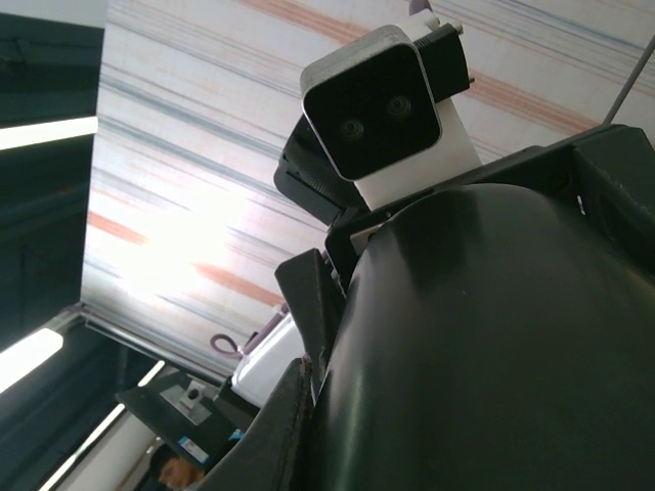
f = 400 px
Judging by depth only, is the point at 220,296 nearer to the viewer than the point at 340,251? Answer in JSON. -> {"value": false}
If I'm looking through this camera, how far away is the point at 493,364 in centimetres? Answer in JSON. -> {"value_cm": 5.6}
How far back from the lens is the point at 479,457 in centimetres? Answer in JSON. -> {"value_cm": 4.7}
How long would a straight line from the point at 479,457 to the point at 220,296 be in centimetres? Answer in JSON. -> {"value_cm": 87.2}
